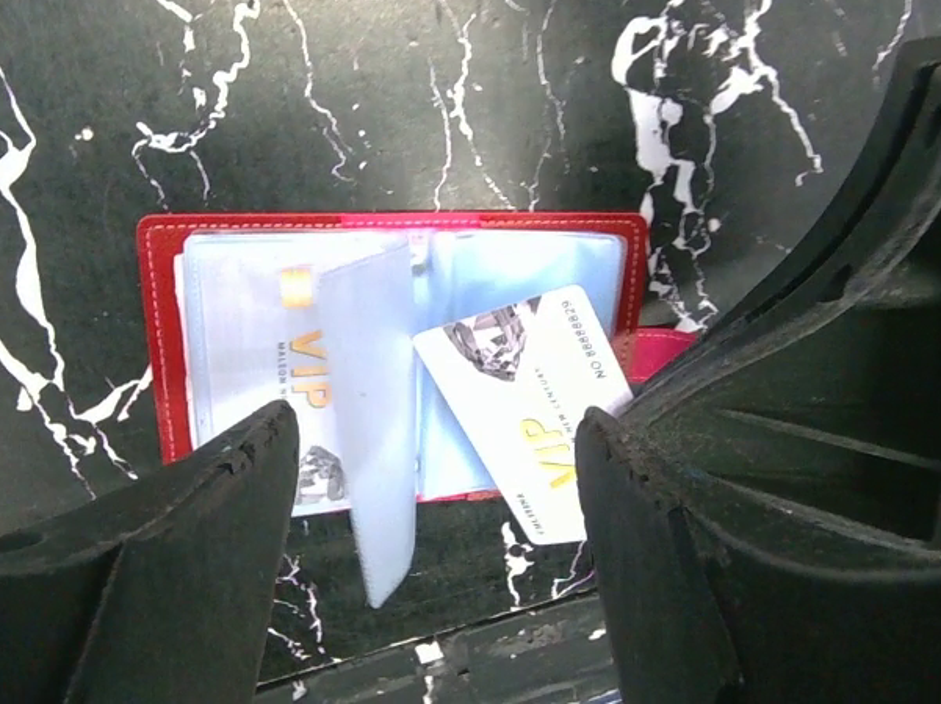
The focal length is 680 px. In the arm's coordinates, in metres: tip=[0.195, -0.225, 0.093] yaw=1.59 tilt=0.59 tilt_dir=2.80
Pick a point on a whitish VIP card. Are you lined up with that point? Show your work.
Whitish VIP card: at (519, 360)
Going straight down, the gripper lands at: (388, 326)
Gap right in the picture ≈ 0.033 m
Gap up in the picture ≈ -0.004 m
Picture right, in the arm's axes = (cos(yaw), sin(yaw)) = (cos(1.59), sin(1.59)) = (-0.019, 1.000)
Picture up, in the arm's axes = (-sin(yaw), cos(yaw)) = (-1.000, -0.019)
Move = gap right × picture right + gap up × picture up = 0.033 × (-0.019, 1.000) + (-0.004) × (-1.000, -0.019) = (0.003, 0.033) m
Target = tip + move = (0.195, -0.225) + (0.003, 0.033) = (0.198, -0.192) m
Distance to move = √(0.003² + 0.033²) = 0.033 m
Lined up (within 0.02 m)? 0.033 ≥ 0.02, so no
